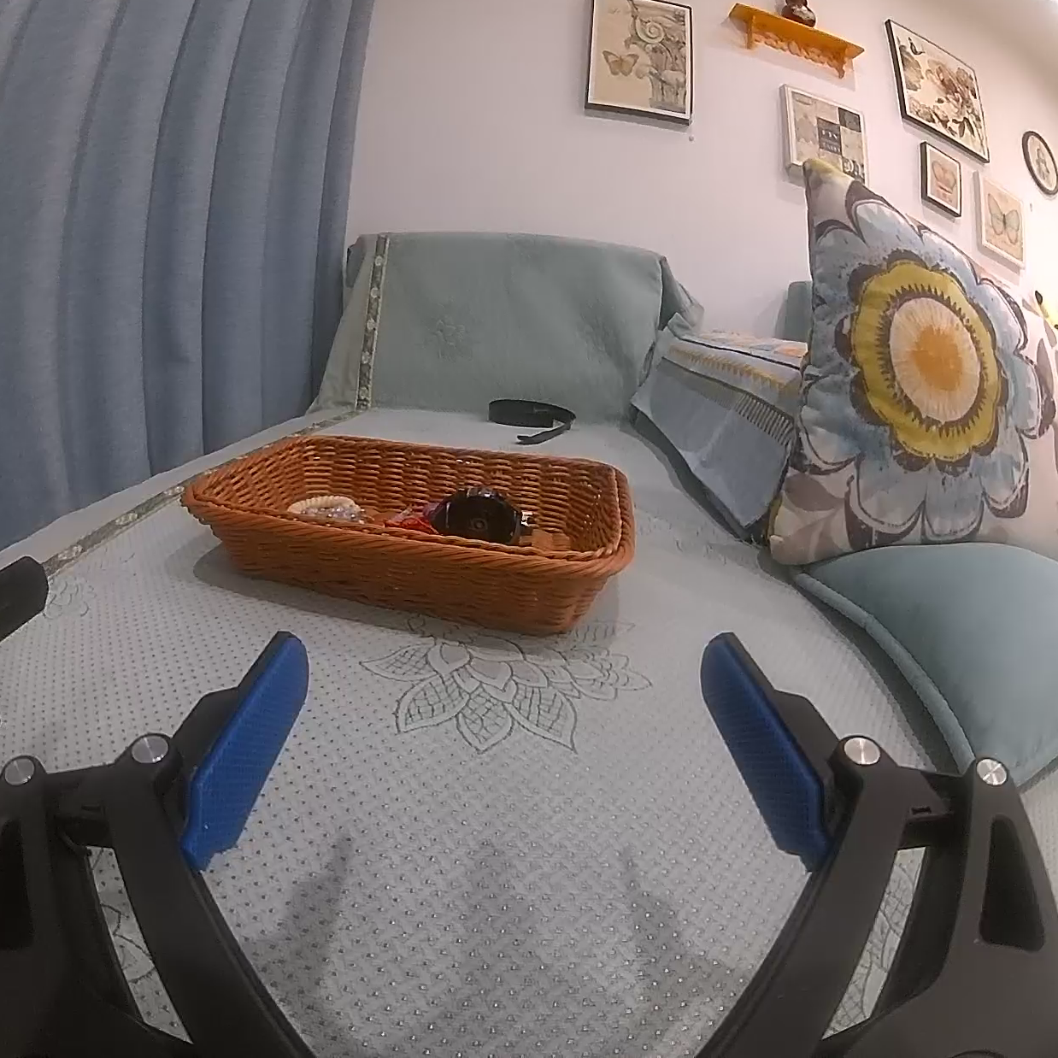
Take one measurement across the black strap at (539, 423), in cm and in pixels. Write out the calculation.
Real size ≈ 17.4 cm
Edges: (489, 420), (570, 425)
Size in the image = √((570 - 489)² + (425 - 420)²) = 81 px
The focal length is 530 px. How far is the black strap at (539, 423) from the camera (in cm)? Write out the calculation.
Distance from the camera = focal length × real size / size in the image = 530 × 17.4 / 81 = 113.9 cm
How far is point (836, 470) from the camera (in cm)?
37.2
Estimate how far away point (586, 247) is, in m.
1.176
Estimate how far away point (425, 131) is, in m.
1.210
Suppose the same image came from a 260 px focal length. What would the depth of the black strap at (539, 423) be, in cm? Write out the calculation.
Distance from the camera = focal length × real size / size in the image = 260 × 17.4 / 81 = 55.9 cm
